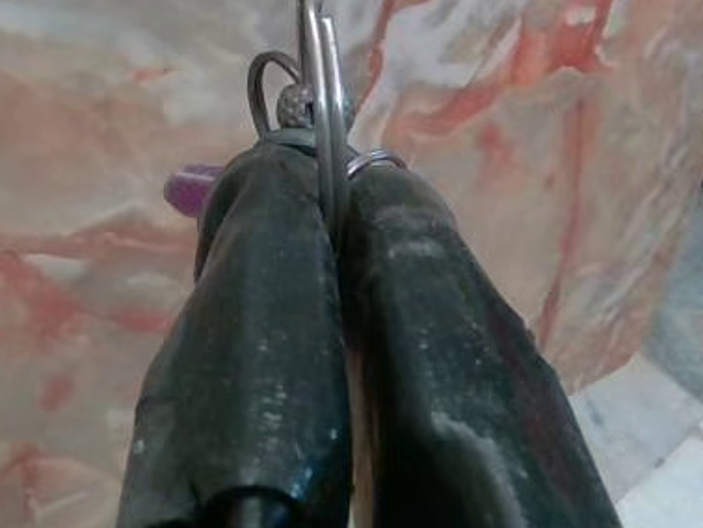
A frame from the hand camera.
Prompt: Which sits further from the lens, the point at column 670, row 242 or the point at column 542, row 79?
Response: point at column 670, row 242

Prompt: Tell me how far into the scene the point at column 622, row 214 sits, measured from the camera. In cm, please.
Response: 61.9

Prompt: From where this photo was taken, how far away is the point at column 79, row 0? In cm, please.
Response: 27.4

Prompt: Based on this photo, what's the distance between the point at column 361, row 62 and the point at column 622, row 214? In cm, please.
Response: 32.9

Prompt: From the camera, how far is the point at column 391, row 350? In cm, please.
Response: 6.2

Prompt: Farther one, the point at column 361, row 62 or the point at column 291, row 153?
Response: point at column 361, row 62

